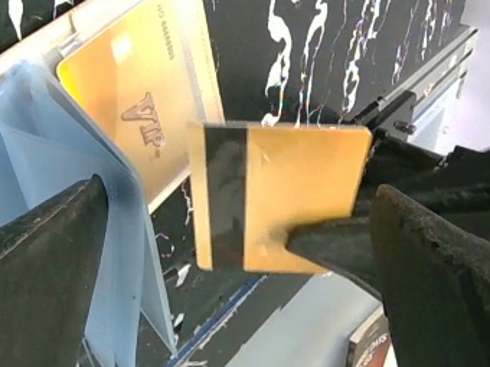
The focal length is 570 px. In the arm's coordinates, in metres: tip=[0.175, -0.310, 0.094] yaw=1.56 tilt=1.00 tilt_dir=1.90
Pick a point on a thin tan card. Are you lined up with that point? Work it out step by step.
Thin tan card: at (263, 182)
Going straight down, the gripper lands at: (41, 105)
Error right in the image ≈ 0.025 m
Error up in the image ≈ -0.017 m
Image right, in the arm's axes = (cos(yaw), sin(yaw)) = (cos(1.56), sin(1.56)) = (0.011, 1.000)
Image up, in the arm's axes = (-sin(yaw), cos(yaw)) = (-1.000, 0.011)
Move = error right × image right + error up × image up = 0.025 × (0.011, 1.000) + (-0.017) × (-1.000, 0.011) = (0.017, 0.025) m
Target = tip + move = (0.175, -0.310) + (0.017, 0.025) = (0.192, -0.285) m
Distance to move = √(0.017² + 0.025²) = 0.030 m
Lined up (within 0.02 m)? 0.030 ≥ 0.02, so no
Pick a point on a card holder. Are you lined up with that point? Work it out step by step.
Card holder: at (19, 143)
Going straight down, the gripper lands at: (41, 105)
Error right in the image ≈ -0.019 m
Error up in the image ≈ 0.002 m
Image right, in the arm's axes = (cos(yaw), sin(yaw)) = (cos(1.56), sin(1.56)) = (0.011, 1.000)
Image up, in the arm's axes = (-sin(yaw), cos(yaw)) = (-1.000, 0.011)
Move = error right × image right + error up × image up = -0.019 × (0.011, 1.000) + 0.002 × (-1.000, 0.011) = (-0.002, -0.019) m
Target = tip + move = (0.175, -0.310) + (-0.002, -0.019) = (0.173, -0.329) m
Distance to move = √((-0.002)² + (-0.019)²) = 0.019 m
Lined up (within 0.02 m)? 0.019 < 0.02, so yes
